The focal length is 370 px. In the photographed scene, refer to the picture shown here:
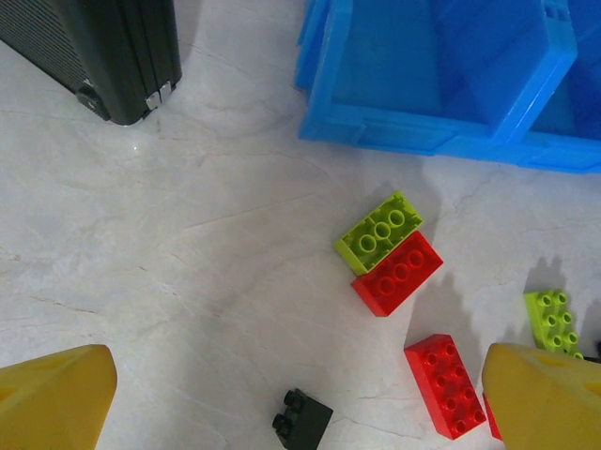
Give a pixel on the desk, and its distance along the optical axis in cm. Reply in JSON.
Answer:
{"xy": [188, 234], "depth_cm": 26.4}

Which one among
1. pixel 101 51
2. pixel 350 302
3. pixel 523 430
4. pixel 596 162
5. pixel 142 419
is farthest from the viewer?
pixel 596 162

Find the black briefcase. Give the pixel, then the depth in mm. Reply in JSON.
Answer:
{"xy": [113, 47], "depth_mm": 184}

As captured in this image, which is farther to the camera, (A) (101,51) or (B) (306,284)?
(B) (306,284)

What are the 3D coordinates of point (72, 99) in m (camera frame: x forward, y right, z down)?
(0.268, -0.163, -0.093)

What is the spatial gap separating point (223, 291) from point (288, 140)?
130 mm

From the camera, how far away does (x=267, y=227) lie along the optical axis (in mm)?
277

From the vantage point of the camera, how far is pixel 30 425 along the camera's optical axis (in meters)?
0.066

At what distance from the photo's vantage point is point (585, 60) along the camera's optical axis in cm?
36.5

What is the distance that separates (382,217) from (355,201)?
2.8 cm

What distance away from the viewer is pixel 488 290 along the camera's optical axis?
1.004 feet

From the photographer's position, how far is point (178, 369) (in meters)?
0.241

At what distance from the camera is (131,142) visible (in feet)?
0.887

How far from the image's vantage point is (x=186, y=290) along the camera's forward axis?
0.254m

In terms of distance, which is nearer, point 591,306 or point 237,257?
point 237,257

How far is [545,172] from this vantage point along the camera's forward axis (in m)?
0.350

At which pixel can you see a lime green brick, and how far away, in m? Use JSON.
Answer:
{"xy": [380, 232], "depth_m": 0.280}

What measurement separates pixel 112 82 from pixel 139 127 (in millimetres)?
71

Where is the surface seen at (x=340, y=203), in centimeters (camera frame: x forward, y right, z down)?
(29.5, 3.6, -1.8)

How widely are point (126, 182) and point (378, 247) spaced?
0.189 meters
